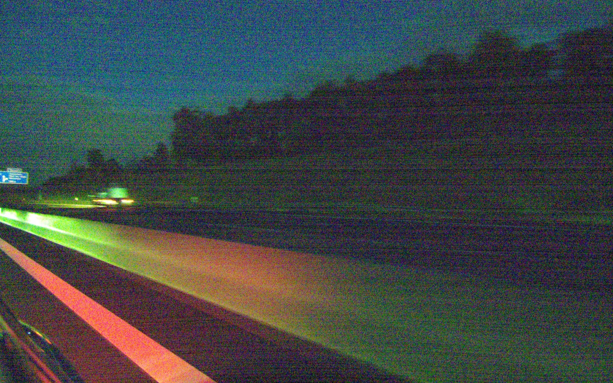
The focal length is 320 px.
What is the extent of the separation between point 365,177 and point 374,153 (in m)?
6.19

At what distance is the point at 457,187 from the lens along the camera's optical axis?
2358 centimetres

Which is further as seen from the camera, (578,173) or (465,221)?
(578,173)

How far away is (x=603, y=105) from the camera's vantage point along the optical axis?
35402 mm

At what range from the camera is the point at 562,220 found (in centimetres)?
1591

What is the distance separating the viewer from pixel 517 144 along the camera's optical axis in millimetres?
26155

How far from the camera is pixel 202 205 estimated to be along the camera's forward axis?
124 ft

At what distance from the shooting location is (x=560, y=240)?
10.0 meters

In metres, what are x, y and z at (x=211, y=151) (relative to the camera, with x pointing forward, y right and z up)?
(78.65, -22.28, 9.36)

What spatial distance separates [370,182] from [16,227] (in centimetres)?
2507

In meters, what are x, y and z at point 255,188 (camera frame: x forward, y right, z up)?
(40.74, -5.87, 0.27)

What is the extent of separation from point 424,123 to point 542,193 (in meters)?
42.2

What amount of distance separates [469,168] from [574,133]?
8286mm

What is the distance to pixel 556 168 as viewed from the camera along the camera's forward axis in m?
21.3

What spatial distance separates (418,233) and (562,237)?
4433 mm

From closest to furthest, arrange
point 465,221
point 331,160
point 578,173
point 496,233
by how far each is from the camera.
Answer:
point 496,233 < point 465,221 < point 578,173 < point 331,160

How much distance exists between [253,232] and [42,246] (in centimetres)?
680

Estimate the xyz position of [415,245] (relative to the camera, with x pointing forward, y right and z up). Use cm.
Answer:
(930, 331, -157)

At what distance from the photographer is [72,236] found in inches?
362

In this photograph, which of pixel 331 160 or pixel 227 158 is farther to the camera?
pixel 227 158

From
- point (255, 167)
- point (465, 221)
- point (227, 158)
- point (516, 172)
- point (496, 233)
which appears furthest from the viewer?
point (227, 158)

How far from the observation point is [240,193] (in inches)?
1627
